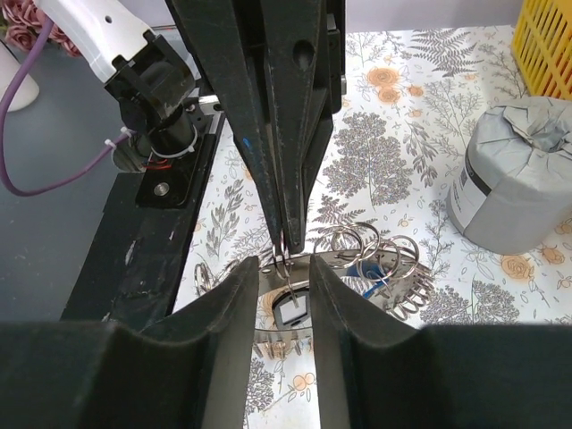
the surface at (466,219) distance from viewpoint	0.345m.
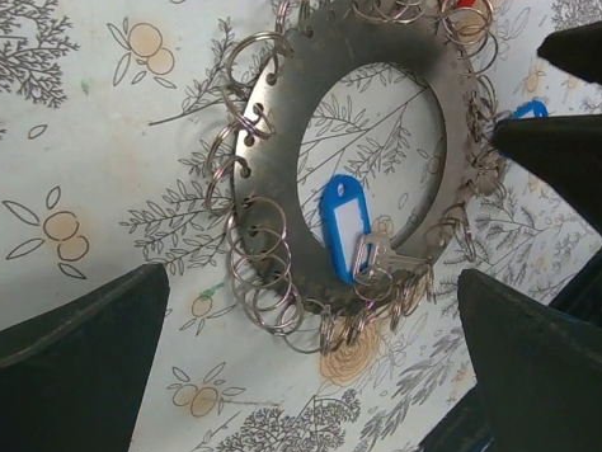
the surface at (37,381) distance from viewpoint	0.083m.
